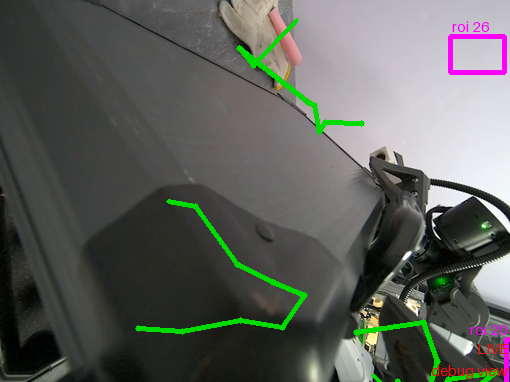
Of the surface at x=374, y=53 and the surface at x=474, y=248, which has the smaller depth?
The surface at x=474, y=248.
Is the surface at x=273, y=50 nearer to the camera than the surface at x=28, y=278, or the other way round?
The surface at x=28, y=278.
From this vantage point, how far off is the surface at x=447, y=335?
25.4 cm.
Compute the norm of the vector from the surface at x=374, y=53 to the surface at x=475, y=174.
35.1 cm.
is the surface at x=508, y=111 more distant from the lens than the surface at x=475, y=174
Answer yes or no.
No.
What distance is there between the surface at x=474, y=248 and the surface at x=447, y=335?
11.1 cm.
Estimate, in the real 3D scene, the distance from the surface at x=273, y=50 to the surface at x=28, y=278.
45.6 cm.
